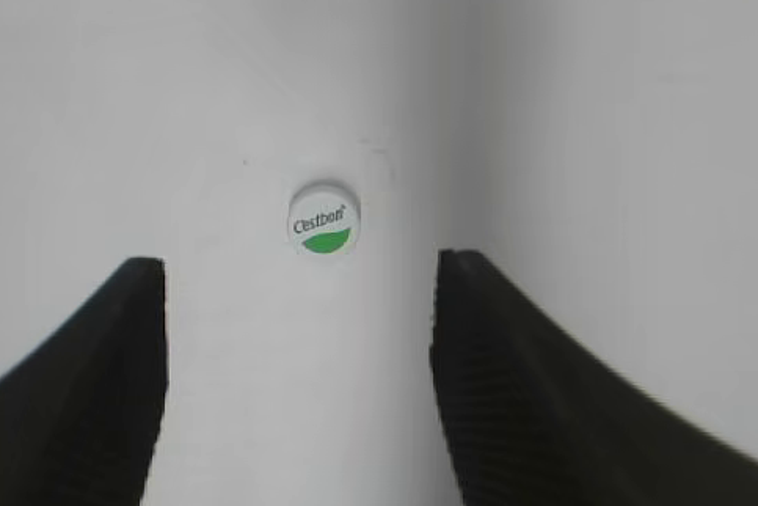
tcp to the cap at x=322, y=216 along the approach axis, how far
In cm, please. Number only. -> 18.4
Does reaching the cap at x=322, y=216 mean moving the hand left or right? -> right
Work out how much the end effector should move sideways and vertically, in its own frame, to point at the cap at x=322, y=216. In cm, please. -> right: 1.2, down: 8.6
